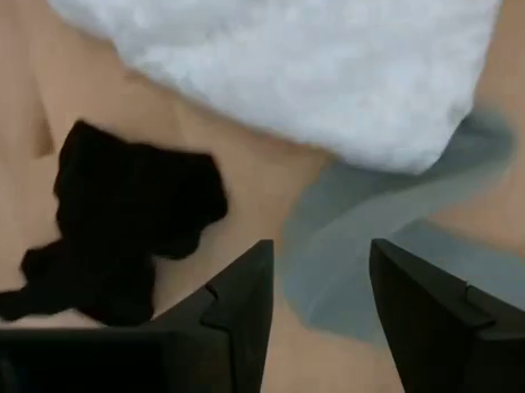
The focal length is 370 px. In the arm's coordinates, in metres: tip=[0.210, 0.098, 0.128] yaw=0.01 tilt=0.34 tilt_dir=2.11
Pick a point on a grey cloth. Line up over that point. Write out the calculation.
Grey cloth: at (375, 230)
Where the gripper would land: (336, 208)
Gap right in the image ≈ 0.024 m
Gap up in the image ≈ -0.010 m
Image right, in the arm's axes = (cos(yaw), sin(yaw)) = (cos(0.01), sin(0.01)) = (1.000, 0.010)
Image up, in the arm's axes = (-sin(yaw), cos(yaw)) = (-0.010, 1.000)
Move = gap right · image right + gap up · image up = 0.024 · (1.000, 0.010) + (-0.010) · (-0.010, 1.000) = (0.024, -0.010) m
Target = tip + move = (0.210, 0.098) + (0.024, -0.010) = (0.234, 0.088) m
Length of the move = √(0.024² + (-0.010)²) = 0.026 m
Lined up to begin with (within 0.02 m)? 0.026 ≥ 0.02, so no
